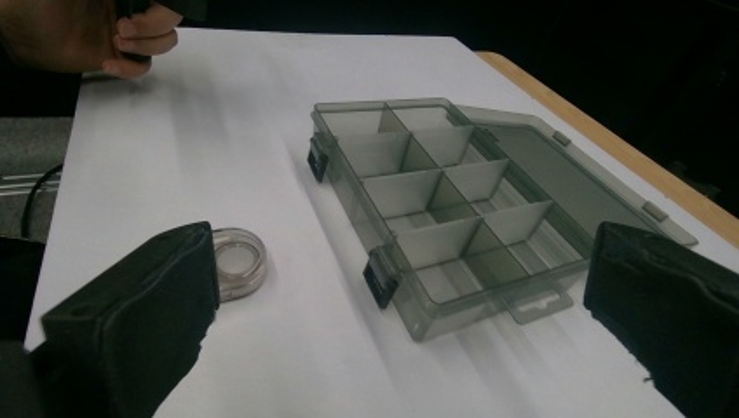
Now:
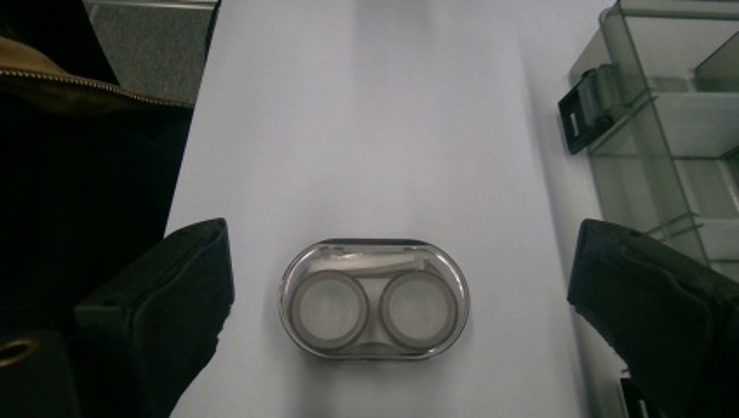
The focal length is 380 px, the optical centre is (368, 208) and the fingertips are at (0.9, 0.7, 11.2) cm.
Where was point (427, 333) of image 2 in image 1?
[241, 269]
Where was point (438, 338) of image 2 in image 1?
[248, 270]
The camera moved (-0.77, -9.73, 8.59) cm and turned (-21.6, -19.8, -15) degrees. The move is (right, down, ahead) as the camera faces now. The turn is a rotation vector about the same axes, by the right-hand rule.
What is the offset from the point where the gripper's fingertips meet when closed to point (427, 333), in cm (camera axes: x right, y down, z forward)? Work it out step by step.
In image 1: (241, 269)
Lens distortion: small
With the camera's turn undone = (241, 269) rotated by (21.6, 19.8, 15) degrees = (383, 108)
Shift in y = 108 − 333 = -225 px
Pixels from centre = 108 − 208 = -100 px
Depth = (focal length × move down − pixels from centre × move ahead) ÷ shift = (380 × (-9.73) − (-100) × 8.59) ÷ (-225) = (-3697.4 − (-859)) ÷ (-225) = -2838.4 ÷ (-225) = 12.6 cm
Right of the camera = (x − centre x) × depth ÷ focal length = (427 − 368) × 12.6 ÷ 380 = 2.0 cm
Down from the camera = (y − centre y) × depth ÷ focal length = (333 − 208) × 12.6 ÷ 380 = 4.1 cm
Offset = (right, down, depth) − fingertips = (2.0, 4.1, 12.6) − (0.9, 0.7, 11.2) = (1.1, 3.4, 1.4) cm
Between the fingers? no
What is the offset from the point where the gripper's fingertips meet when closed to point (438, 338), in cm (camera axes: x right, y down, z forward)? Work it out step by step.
In image 1: (248, 270)
Lens distortion: small
With the camera's turn undone = (248, 270) rotated by (21.6, 19.8, 15) degrees = (389, 110)
Shift in y = 110 − 338 = -228 px
Pixels from centre = 110 − 208 = -98 px
Depth = (focal length × move down − pixels from centre × move ahead) ÷ shift = (380 × (-9.73) − (-98) × 8.59) ÷ (-228) = (-3697.4 − (-841.82)) ÷ (-228) = -2855.58 ÷ (-228) = 12.5 cm
Right of the camera = (x − centre x) × depth ÷ focal length = (438 − 368) × 12.5 ÷ 380 = 2.3 cm
Down from the camera = (y − centre y) × depth ÷ focal length = (338 − 208) × 12.5 ÷ 380 = 4.3 cm
Offset = (right, down, depth) − fingertips = (2.3, 4.3, 12.5) − (0.9, 0.7, 11.2) = (1.4, 3.6, 1.3) cm
Between the fingers? no
